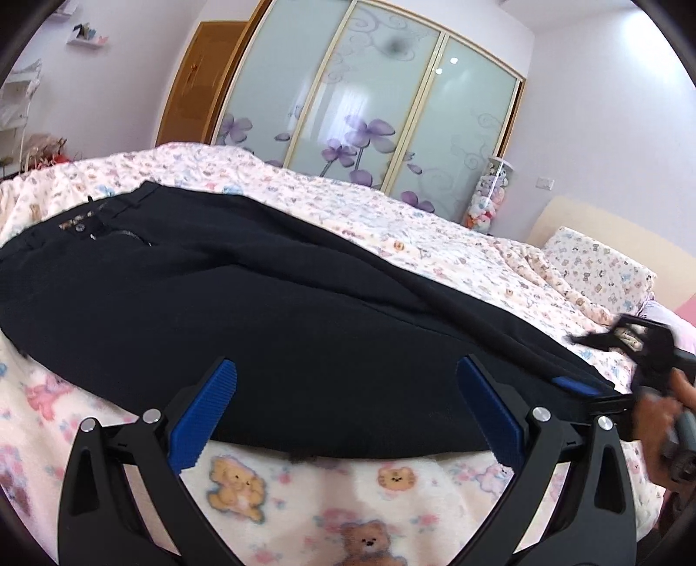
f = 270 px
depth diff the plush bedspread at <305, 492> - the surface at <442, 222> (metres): -1.04
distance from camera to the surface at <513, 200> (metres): 1.73
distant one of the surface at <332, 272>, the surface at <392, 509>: surface at <332, 272>
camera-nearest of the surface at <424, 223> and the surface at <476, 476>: surface at <476, 476>
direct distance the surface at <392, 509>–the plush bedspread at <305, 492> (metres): 0.05
